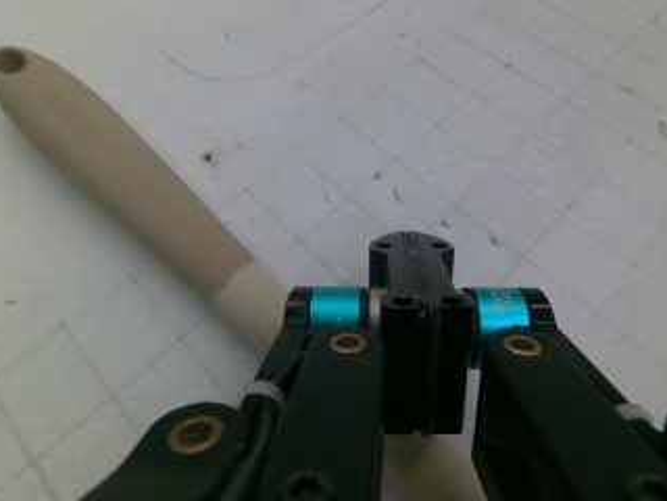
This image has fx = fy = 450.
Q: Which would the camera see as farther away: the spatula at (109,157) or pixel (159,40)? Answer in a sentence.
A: Pixel (159,40) sits farther back.
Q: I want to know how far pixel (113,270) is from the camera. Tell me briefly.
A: 5.0 inches.
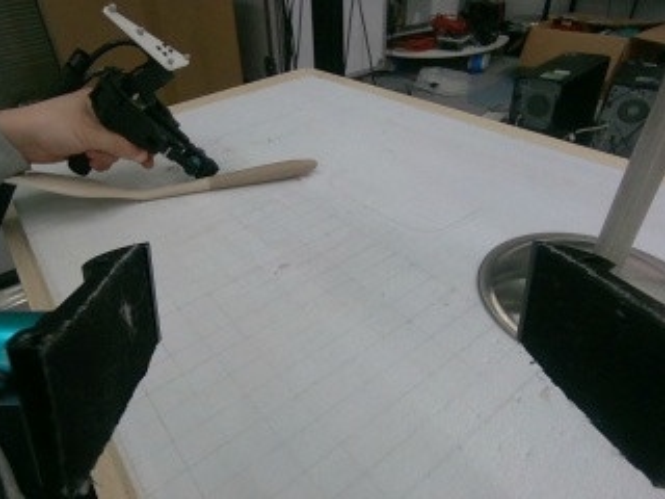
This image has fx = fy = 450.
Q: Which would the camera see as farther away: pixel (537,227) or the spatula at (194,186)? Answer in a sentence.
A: The spatula at (194,186) sits farther back.
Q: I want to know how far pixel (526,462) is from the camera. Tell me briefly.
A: 9.3 inches.
